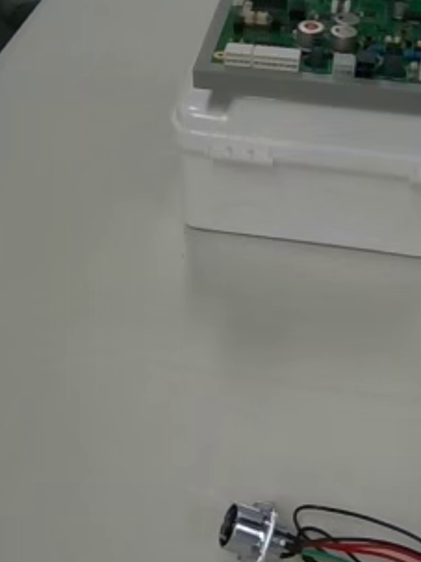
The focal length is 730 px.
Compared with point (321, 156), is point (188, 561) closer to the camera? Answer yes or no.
yes
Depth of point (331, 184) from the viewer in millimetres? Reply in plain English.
Depth: 521 mm.
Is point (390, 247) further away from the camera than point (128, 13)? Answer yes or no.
no
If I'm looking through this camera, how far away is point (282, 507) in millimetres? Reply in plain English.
Around 425 mm.
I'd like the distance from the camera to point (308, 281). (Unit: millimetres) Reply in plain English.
About 557 mm from the camera.
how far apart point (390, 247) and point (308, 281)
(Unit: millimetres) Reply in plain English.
Around 70 mm.
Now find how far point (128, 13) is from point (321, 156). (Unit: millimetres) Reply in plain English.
Estimated: 481 mm.
